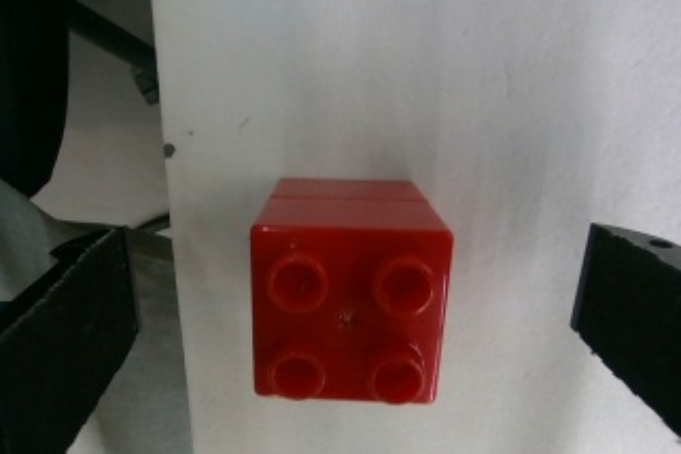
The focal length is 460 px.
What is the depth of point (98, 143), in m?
0.684
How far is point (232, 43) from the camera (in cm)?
9.8
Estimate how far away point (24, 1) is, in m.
0.222
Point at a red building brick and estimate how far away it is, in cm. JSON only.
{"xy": [348, 291], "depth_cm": 7.2}
